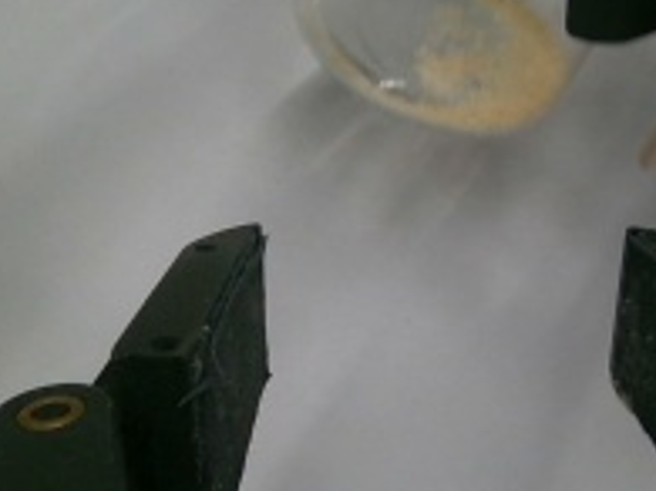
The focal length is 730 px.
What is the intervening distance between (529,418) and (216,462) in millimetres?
136

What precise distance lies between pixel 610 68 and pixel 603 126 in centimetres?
3.2

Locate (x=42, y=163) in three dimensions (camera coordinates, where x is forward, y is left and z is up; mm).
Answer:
(200, 76, 22)

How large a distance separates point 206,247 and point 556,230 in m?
0.161

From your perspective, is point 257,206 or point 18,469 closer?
point 18,469

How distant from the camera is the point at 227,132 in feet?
0.726

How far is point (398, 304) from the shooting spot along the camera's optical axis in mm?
205

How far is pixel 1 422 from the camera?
0.231 feet

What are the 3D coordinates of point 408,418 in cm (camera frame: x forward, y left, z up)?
(18.8, -2.1, -4.5)

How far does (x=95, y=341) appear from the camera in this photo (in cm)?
17.9

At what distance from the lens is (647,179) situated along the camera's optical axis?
258mm

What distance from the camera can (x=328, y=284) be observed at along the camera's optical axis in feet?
0.665

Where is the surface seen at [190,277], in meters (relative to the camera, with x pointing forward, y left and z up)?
(0.091, 0.017, -0.004)

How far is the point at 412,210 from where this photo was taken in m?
0.224

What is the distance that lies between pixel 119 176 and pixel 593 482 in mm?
153

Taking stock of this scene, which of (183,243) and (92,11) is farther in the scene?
(92,11)

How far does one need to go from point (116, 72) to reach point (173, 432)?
170 millimetres

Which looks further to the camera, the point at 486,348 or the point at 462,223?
the point at 462,223

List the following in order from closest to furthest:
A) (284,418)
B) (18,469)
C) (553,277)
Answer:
(18,469) < (284,418) < (553,277)

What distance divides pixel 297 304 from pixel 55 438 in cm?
13.1

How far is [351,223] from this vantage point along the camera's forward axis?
216mm

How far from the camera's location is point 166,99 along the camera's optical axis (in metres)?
0.222

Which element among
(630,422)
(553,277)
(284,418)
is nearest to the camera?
(284,418)
